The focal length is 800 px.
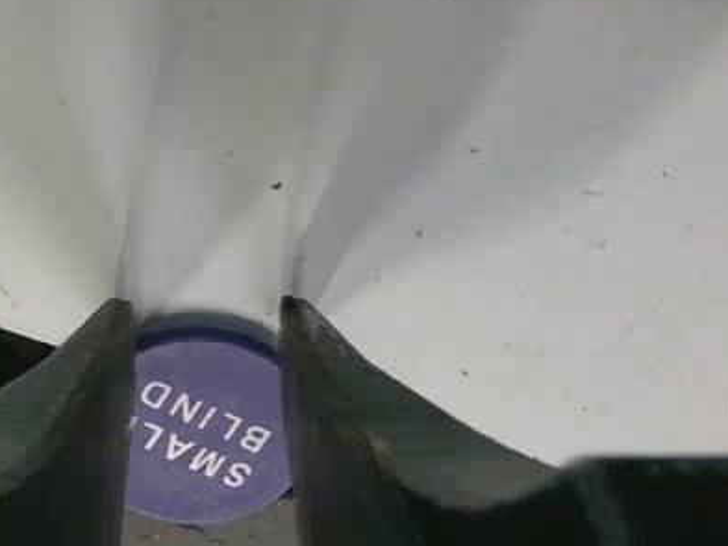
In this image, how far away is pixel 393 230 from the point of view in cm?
14.6

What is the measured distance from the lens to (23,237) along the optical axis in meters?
0.134

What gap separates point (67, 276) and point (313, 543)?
65 millimetres

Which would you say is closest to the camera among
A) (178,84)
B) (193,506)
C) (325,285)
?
(178,84)

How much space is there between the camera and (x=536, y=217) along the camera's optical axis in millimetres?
149

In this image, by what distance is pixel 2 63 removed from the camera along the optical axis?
0.384 feet

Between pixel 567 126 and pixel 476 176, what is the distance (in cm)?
1.7

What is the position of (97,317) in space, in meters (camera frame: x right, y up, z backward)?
(-0.043, -0.007, -0.124)

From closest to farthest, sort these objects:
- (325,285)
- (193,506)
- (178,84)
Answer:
1. (178,84)
2. (325,285)
3. (193,506)

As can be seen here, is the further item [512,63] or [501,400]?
[501,400]

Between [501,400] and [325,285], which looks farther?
[501,400]

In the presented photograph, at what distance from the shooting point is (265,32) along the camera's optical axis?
0.401 ft

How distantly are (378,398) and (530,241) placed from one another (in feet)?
0.206

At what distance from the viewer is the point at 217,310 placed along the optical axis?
149 millimetres

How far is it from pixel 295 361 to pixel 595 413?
0.241 feet

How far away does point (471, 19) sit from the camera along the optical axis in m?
0.127

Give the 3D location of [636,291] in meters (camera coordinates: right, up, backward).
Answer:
(0.050, -0.003, -0.161)

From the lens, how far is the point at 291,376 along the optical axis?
0.141 metres

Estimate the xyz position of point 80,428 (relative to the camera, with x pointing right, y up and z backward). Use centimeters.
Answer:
(-3.2, -1.8, -8.8)

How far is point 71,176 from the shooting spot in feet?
0.425
